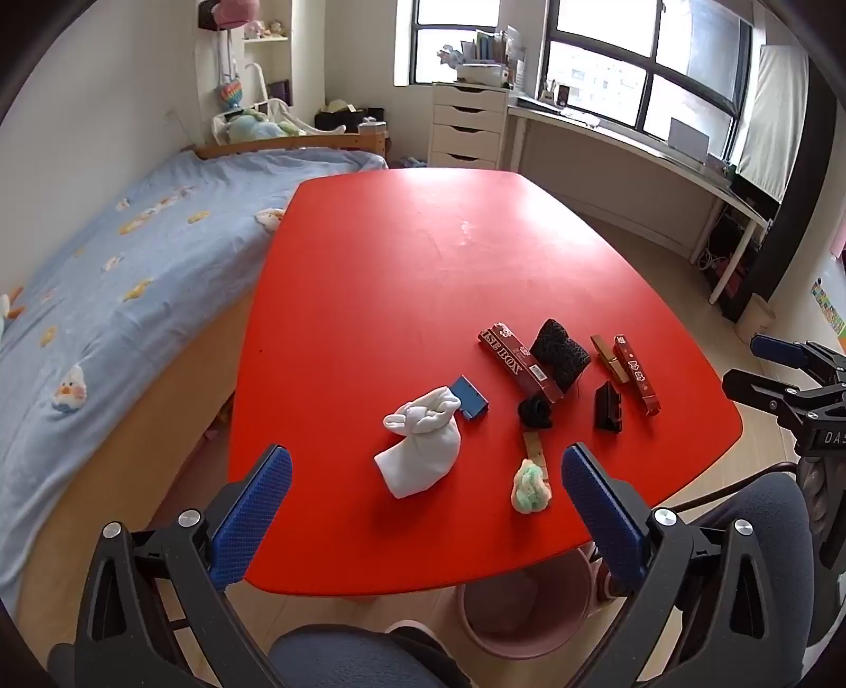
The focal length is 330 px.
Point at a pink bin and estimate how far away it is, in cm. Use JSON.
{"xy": [523, 608], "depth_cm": 46.9}
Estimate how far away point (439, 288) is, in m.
0.35
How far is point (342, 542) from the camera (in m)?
0.18
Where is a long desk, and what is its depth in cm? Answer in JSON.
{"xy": [660, 158], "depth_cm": 92.5}
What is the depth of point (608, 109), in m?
1.35
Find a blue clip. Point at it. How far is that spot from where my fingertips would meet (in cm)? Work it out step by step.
Where the fingertips would meet: at (426, 443), depth ≈ 13.1 cm
Blue clip: at (470, 397), depth ≈ 24.5 cm
Ahead = object depth - fingertip depth = 24.5 - 13.1 = 11.4 cm
Right of the fingertips ≈ 3.3 cm
Down from the fingertips ≈ -0.5 cm
Distance = √(ahead² + right² + down²) = √(11.4² + 3.3² + (-0.5)²) = 11.9 cm
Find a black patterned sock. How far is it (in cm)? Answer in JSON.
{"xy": [559, 353], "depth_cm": 25.7}
